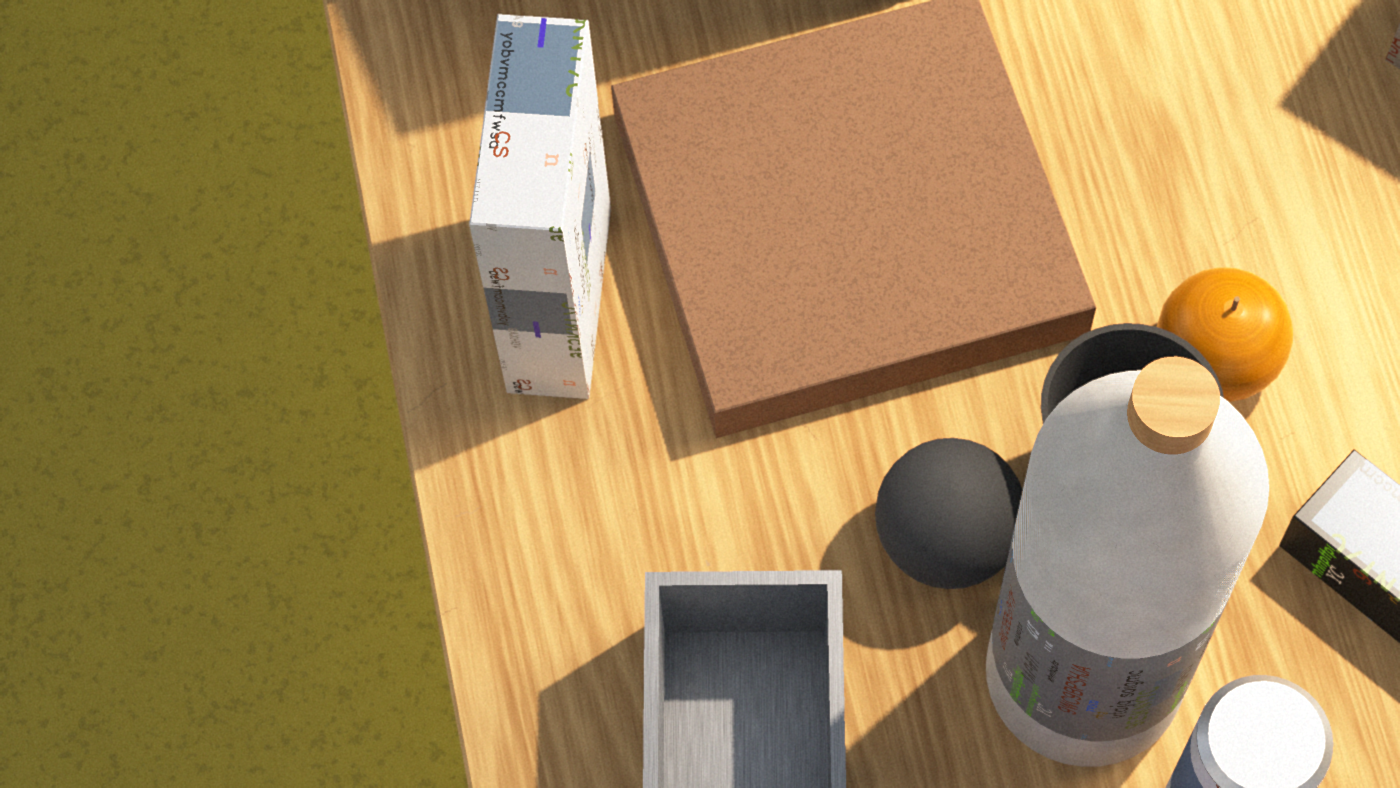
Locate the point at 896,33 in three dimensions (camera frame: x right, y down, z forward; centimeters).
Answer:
(9.4, -17.2, 134.8)

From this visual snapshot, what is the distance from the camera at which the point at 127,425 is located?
222.9cm

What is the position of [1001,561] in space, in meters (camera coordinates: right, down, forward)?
(0.131, 0.073, 1.234)

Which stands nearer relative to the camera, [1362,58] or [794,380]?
[794,380]

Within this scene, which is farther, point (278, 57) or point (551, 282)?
point (278, 57)

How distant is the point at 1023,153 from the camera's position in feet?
4.333

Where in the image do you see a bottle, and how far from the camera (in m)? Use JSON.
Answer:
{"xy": [1122, 560], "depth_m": 1.017}

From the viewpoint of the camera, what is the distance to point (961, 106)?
133.1cm

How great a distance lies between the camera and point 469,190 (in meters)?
1.356

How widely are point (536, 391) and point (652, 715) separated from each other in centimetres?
19.3

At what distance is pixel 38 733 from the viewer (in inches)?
83.95

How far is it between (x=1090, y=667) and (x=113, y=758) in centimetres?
118.3

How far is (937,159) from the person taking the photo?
1321 millimetres

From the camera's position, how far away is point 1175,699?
118.5 centimetres

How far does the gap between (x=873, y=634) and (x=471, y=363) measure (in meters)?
0.228

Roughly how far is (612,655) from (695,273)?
7.08 inches

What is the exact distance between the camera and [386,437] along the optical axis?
222.0 centimetres

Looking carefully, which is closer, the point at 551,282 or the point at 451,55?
the point at 551,282
